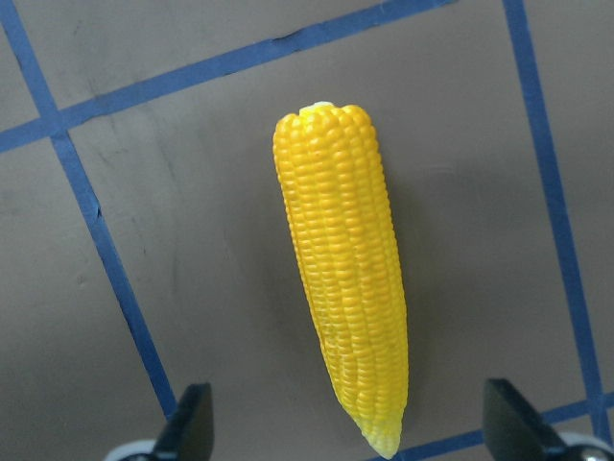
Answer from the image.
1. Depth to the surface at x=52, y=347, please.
25 centimetres
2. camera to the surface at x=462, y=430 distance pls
26 centimetres
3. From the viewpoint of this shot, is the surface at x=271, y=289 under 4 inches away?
no
